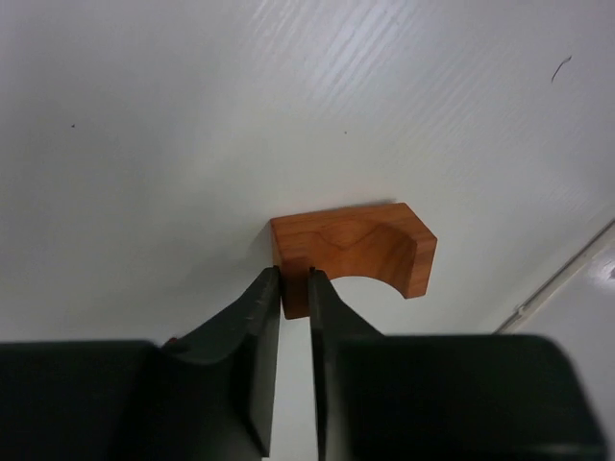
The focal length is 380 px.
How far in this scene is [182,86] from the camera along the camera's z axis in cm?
11.8

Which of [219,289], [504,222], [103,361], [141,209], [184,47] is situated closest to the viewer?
[103,361]

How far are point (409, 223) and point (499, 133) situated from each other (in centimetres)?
6.4

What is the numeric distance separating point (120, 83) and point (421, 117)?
11.0 centimetres

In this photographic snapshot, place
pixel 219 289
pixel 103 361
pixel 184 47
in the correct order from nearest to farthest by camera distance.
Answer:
pixel 103 361, pixel 184 47, pixel 219 289

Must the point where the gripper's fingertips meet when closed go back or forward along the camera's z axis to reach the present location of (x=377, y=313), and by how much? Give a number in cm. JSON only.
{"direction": "forward", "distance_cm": 5.9}

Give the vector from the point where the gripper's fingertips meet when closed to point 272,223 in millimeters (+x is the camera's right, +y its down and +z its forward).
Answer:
(-9, -22, 2)

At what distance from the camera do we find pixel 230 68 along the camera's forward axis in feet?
0.392

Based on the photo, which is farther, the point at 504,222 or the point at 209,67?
the point at 504,222

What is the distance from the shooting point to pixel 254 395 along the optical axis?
0.256 feet

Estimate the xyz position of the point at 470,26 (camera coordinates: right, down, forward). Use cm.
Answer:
(5.9, -7.6, 13.9)

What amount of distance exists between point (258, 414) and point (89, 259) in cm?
9.1

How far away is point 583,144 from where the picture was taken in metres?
0.193

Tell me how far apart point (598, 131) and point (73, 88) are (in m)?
0.232

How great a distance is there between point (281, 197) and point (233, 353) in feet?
0.302

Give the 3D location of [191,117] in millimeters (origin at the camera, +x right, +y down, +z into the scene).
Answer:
(-39, -37, 123)

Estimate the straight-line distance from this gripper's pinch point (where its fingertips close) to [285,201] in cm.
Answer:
3.1

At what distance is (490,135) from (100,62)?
15.5cm

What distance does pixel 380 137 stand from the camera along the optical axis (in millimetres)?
151

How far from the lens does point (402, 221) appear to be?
155 mm

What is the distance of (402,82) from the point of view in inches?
5.58

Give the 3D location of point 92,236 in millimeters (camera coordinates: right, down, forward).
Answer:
(-77, 2, 133)

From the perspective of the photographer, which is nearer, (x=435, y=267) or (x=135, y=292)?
(x=135, y=292)

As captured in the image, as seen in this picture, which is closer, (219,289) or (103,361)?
(103,361)

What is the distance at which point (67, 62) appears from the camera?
10.5 cm

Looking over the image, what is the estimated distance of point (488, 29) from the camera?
0.142 metres

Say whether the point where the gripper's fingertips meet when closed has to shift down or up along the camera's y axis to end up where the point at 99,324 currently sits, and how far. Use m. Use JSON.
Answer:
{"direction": "down", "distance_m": 0.019}
